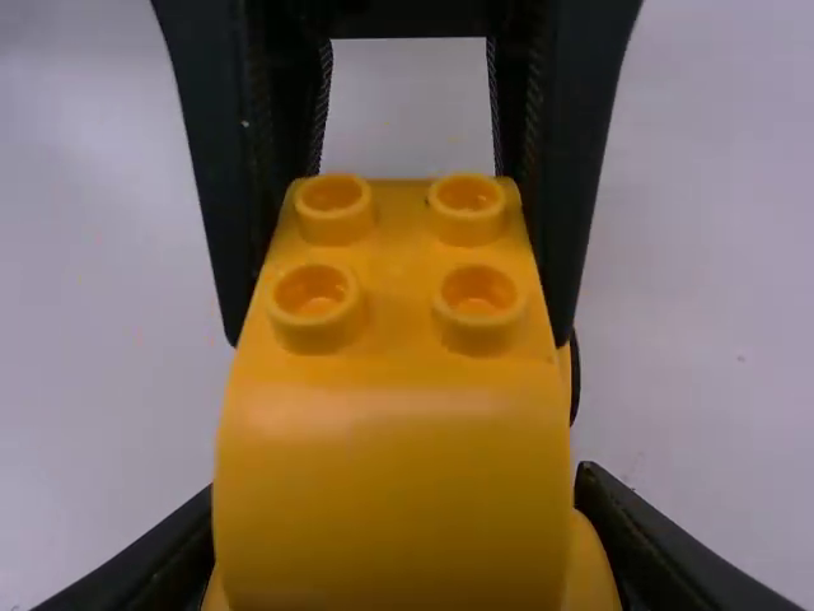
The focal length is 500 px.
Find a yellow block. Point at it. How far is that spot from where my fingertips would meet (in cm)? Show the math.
Where the fingertips would meet: pixel (412, 494), depth ≈ 9.5 cm
Yellow block: pixel (391, 471), depth ≈ 4.5 cm
Ahead = object depth - fingertip depth = 4.5 - 9.5 = -5.0 cm
Right of the fingertips ≈ -0.2 cm
Down from the fingertips ≈ -2.0 cm
Total distance = √(ahead² + right² + down²) = √((-5.0)² + (-0.2)² + (-2.0)²) = 5.4 cm
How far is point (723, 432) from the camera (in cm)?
11.1
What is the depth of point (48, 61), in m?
0.237
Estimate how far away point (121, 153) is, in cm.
18.8
